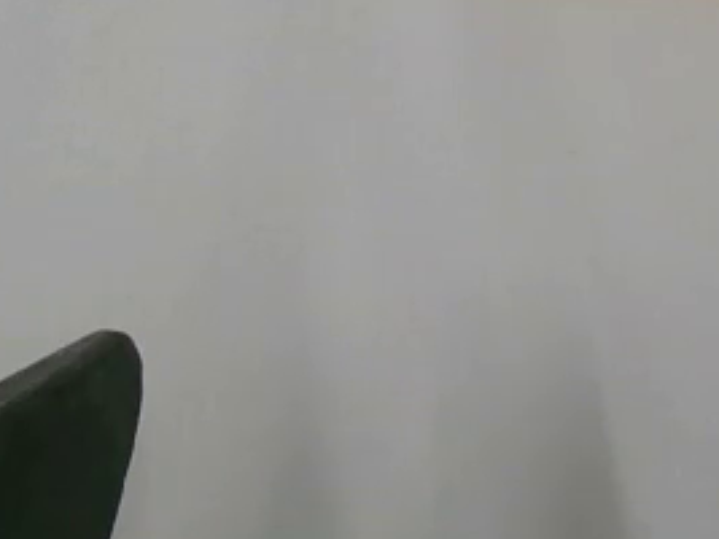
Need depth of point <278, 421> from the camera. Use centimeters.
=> 22.6 centimeters
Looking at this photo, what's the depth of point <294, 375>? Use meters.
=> 0.231 meters
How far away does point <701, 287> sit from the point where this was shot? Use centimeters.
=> 23.7 centimeters
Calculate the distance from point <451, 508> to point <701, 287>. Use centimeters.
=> 7.7 centimeters
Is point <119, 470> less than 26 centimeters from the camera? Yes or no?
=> yes
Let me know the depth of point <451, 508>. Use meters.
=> 0.216 meters
